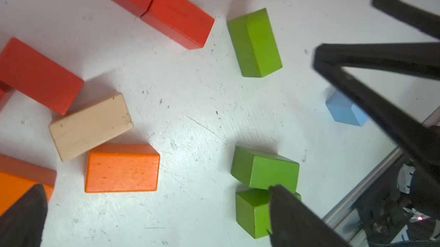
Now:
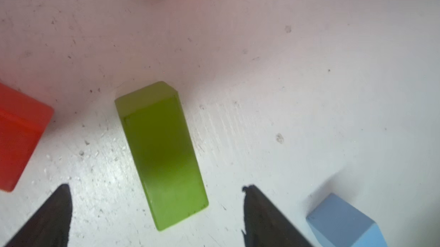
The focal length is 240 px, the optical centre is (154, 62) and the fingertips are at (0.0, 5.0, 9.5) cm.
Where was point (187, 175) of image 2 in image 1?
[272, 49]
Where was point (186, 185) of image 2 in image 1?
[272, 54]
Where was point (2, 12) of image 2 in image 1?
out of view
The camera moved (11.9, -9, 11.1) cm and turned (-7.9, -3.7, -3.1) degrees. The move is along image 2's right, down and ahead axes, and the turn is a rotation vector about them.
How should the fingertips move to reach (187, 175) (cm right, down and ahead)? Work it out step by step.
Match in image 1: (272, 49)
Lens distortion: small
Without the rotation = (272, 49) rotated by (7.9, 3.7, 3.1) degrees = (295, 22)
Parallax in y = 22 - 175 = -153 px
Pixels from centre = 22 - 62 = -40 px
Depth = (focal length · move down - pixels from centre · move ahead) / parallax = (240 · (-9) - (-40) · 11.1) / (-153) = (-2160 - (-444)) / (-153) = -1716 / (-153) = 11.2 cm
Right of the camera ≈ 1.6 cm
Down from the camera ≈ 5.0 cm
Offset = (right, down, depth) - fingertips = (1.6, 5.0, 11.2) - (0.0, 5.0, 9.5) = (1.6, 0.0, 1.7) cm
Would closing now pinch that exact spot? no
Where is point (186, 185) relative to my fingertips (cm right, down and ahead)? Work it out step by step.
Match in image 1: (272, 54)
Lens distortion: small
Without the rotation = (272, 54) rotated by (7.9, 3.7, 3.1) degrees = (295, 27)
Parallax in y = 27 - 185 = -158 px
Pixels from centre = 27 - 62 = -35 px
Depth = (focal length · move down - pixels from centre · move ahead) / parallax = (240 · (-9) - (-35) · 11.1) / (-158) = (-2160 - (-388.5)) / (-158) = -1771.5 / (-158) = 11.2 cm
Right of the camera ≈ 1.5 cm
Down from the camera ≈ 5.4 cm
Offset = (right, down, depth) - fingertips = (1.5, 5.4, 11.2) - (0.0, 5.0, 9.5) = (1.5, 0.4, 1.7) cm
Would closing now pinch that exact spot? maybe
